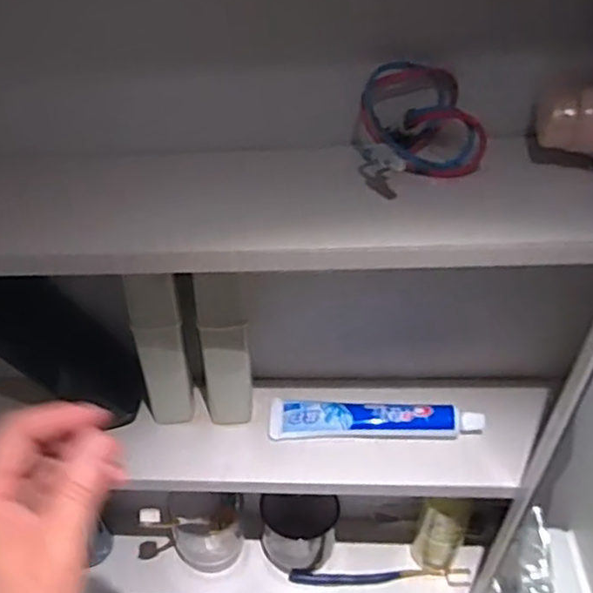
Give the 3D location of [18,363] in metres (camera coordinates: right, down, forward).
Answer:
(-0.232, 0.056, 0.542)

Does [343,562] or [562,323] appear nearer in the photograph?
[562,323]

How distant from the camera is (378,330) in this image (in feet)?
2.058

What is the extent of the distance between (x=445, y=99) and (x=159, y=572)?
0.545 meters

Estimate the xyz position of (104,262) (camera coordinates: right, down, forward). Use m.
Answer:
(-0.116, -0.020, 0.405)

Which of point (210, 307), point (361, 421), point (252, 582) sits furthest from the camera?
point (252, 582)

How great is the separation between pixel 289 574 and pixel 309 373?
23.8cm

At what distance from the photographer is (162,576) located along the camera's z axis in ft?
2.327

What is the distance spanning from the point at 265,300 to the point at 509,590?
716mm

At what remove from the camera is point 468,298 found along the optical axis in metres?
0.592

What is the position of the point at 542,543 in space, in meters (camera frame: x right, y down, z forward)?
(0.377, 0.388, 1.083)

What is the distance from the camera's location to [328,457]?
1.903 ft

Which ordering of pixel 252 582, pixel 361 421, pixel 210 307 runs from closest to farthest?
pixel 210 307 → pixel 361 421 → pixel 252 582

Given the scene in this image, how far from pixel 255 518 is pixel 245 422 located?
167 mm

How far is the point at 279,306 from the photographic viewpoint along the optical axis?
2.095 feet

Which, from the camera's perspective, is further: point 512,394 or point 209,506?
point 209,506

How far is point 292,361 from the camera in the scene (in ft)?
2.116

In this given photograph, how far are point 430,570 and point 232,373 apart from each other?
0.337m

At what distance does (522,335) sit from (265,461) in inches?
9.04

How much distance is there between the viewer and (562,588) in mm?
1144

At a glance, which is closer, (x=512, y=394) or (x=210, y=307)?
(x=210, y=307)

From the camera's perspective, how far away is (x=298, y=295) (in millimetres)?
635

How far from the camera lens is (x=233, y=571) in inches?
27.99
